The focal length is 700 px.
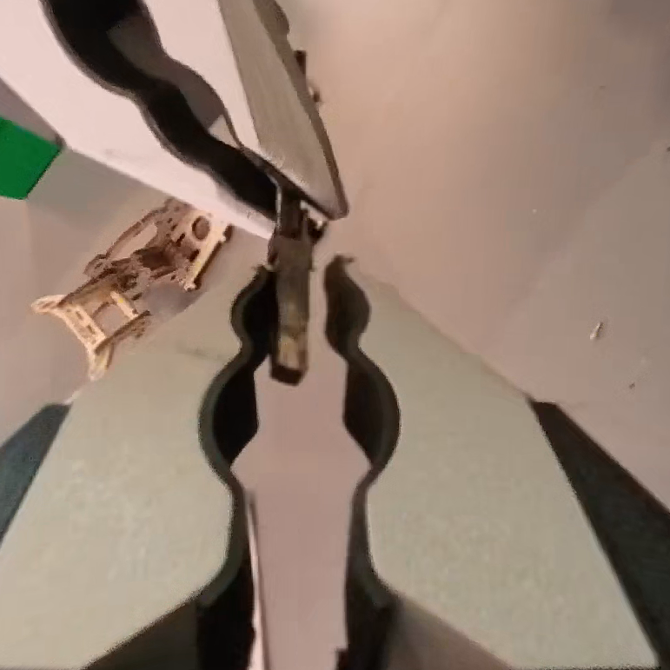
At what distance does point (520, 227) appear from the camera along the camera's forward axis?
0.259 metres

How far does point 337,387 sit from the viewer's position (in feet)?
1.000

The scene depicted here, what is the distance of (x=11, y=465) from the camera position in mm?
83

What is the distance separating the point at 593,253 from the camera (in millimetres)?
239

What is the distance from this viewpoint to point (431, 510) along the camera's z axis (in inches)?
3.11

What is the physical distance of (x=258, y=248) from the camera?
357 mm

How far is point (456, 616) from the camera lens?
0.068m
